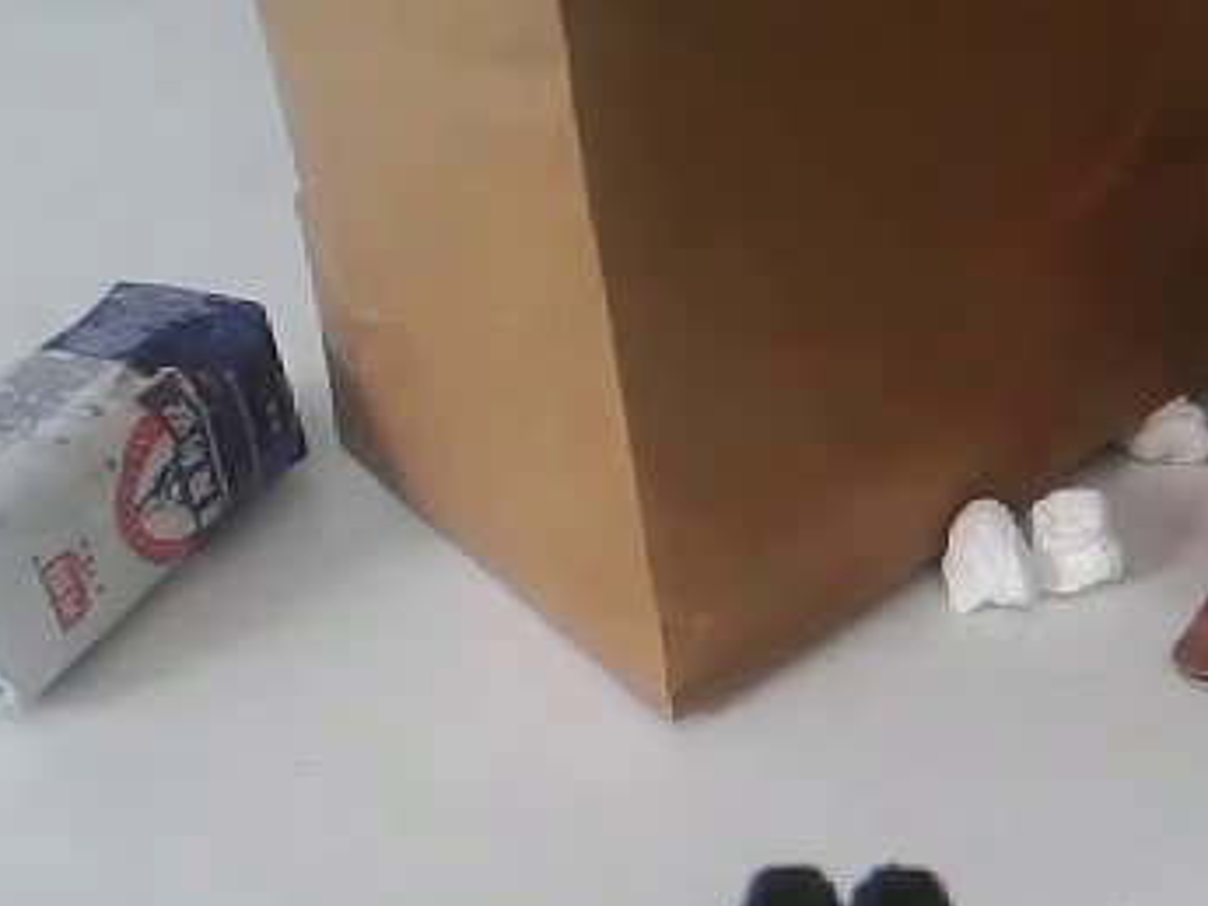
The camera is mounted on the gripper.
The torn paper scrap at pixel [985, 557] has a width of 2 centimetres.
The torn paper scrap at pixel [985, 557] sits 39 centimetres from the camera.
